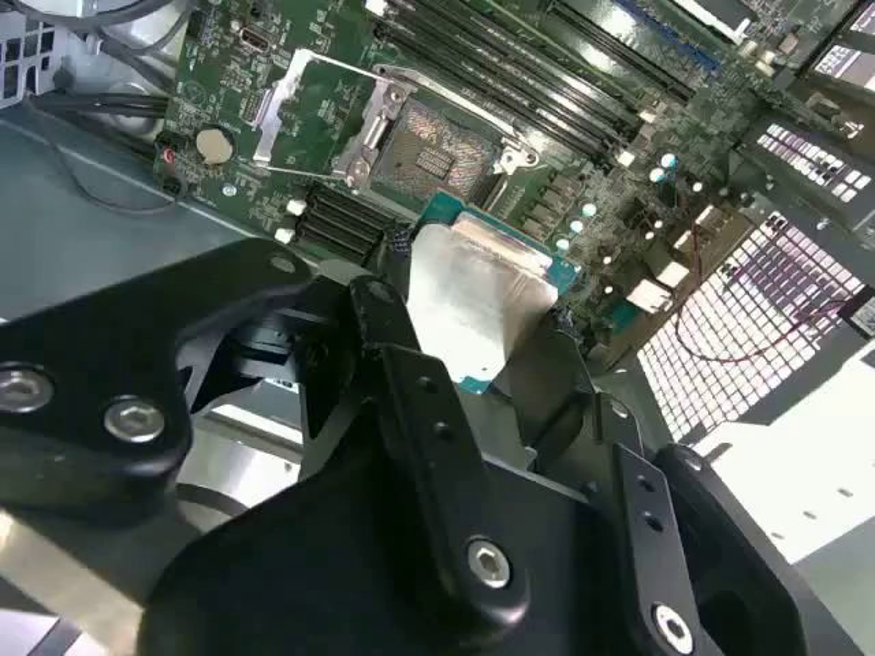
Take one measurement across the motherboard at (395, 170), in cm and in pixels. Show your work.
Real span ≈ 33.2 cm
Opposite edges: (156, 170), (730, 170)
Span in the image = 730 - 156 = 574 px
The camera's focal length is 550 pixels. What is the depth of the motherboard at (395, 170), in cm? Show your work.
Distance from the camera = focal length × real span / span in the image = 550 × 33.2 / 574 = 31.8 cm
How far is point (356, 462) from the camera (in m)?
0.076
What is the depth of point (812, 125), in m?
0.239
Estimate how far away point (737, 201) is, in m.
0.309
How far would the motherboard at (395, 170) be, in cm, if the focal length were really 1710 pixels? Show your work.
Distance from the camera = focal length × real span / span in the image = 1710 × 33.2 / 574 = 98.9 cm
